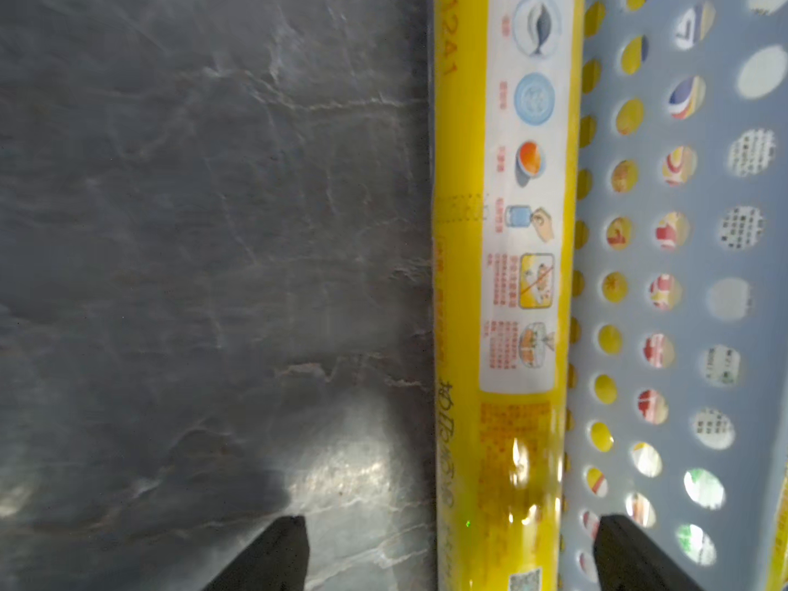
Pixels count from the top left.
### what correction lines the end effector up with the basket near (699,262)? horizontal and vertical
right: 61 mm; up: 61 mm

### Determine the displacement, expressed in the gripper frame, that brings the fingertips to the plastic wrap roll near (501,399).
right: 15 mm; up: 29 mm; forward: 14 mm

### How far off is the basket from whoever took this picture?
88 mm

